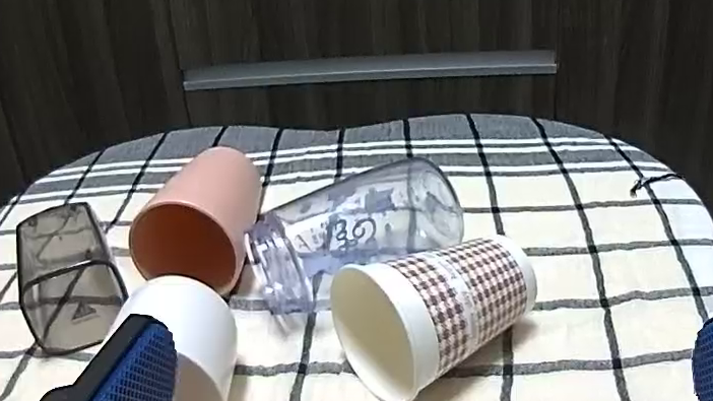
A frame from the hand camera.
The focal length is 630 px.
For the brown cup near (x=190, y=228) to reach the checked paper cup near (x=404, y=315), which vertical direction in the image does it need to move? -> down
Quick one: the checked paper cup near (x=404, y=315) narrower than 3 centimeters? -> No
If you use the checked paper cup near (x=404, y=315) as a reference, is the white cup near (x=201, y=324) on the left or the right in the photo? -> left
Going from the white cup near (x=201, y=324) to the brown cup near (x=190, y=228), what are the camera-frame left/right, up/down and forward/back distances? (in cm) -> 3.8 left, 3.3 up and 8.5 forward
